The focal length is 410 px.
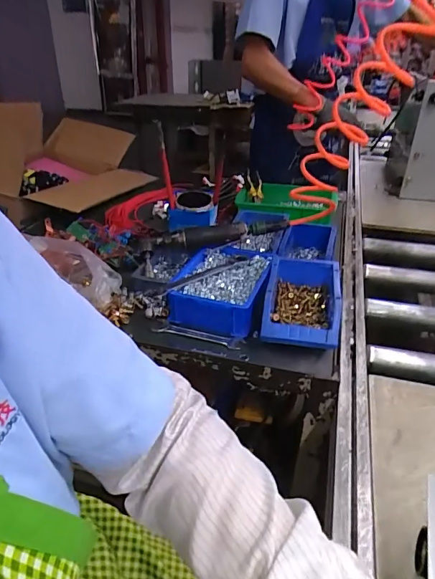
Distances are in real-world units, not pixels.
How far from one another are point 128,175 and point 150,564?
1.121 meters

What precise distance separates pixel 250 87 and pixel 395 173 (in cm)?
50.0

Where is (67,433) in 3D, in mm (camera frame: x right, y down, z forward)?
(-95, 91, 260)

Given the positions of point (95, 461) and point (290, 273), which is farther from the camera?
point (290, 273)

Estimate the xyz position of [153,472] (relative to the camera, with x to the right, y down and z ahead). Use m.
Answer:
(-0.046, 0.133, 0.299)

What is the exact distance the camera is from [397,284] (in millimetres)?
891

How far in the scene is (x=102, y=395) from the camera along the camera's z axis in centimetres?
26.9

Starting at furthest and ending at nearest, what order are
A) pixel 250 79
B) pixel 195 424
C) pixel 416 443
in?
pixel 250 79
pixel 416 443
pixel 195 424

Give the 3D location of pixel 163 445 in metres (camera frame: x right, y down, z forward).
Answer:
(-0.039, 0.113, 0.299)

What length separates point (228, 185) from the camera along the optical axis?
1237 mm

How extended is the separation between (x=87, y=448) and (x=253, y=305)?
481mm

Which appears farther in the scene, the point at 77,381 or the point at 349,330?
the point at 349,330

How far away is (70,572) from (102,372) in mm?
115

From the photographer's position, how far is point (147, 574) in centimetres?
45.8

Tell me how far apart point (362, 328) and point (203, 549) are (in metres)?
0.501

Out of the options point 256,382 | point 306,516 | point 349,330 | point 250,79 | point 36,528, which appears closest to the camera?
point 36,528

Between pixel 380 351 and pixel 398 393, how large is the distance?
0.104 metres

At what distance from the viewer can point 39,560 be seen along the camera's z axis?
0.221 metres

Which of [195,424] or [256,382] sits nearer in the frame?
[195,424]

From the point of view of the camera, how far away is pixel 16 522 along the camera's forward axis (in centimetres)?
21.5

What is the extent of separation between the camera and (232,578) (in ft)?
0.822

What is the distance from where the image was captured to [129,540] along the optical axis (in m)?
0.469

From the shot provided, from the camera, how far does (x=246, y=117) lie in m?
1.893
